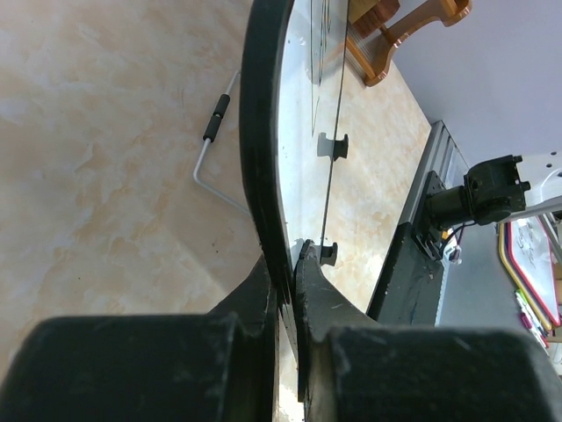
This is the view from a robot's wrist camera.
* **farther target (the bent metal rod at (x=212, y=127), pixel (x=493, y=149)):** pixel (x=493, y=149)
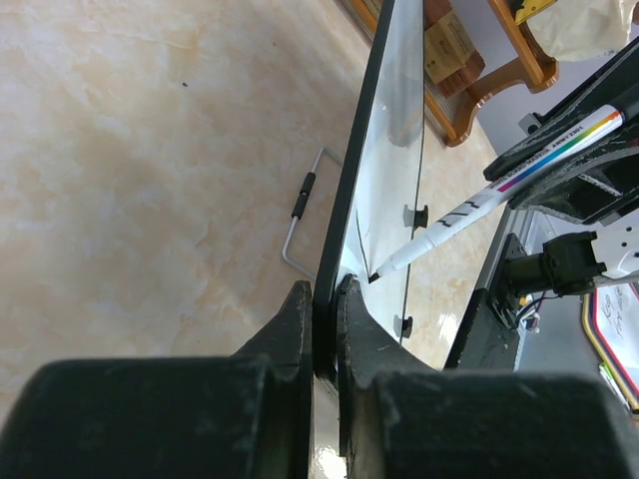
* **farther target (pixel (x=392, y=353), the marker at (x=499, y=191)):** the marker at (x=499, y=191)
